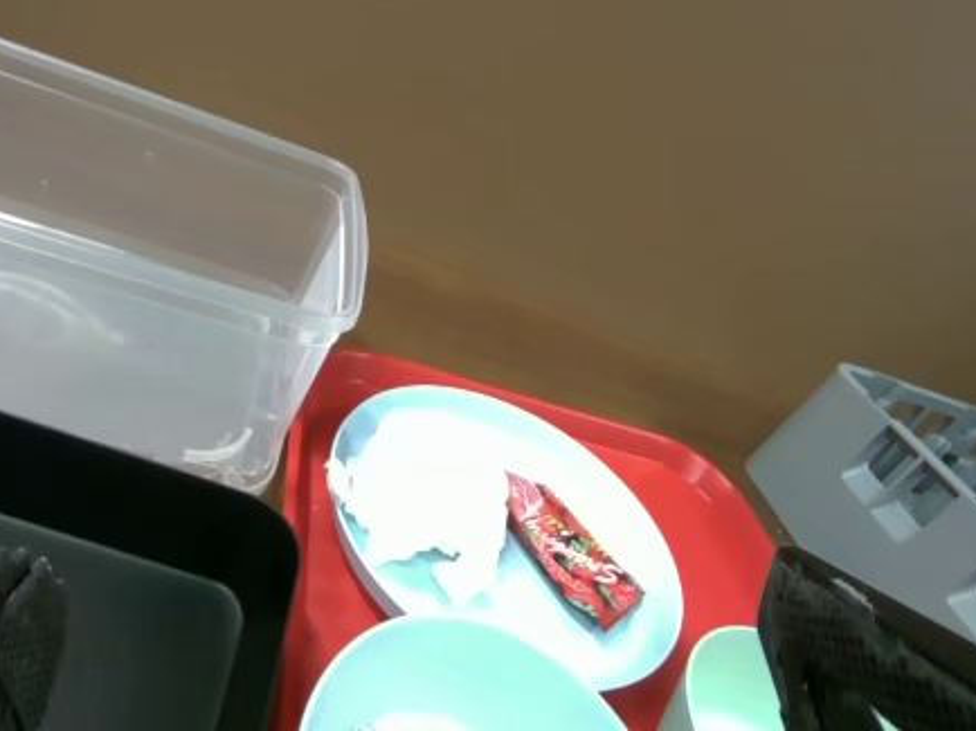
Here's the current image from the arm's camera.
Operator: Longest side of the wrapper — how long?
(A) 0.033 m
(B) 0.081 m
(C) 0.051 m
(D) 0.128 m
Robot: (B)
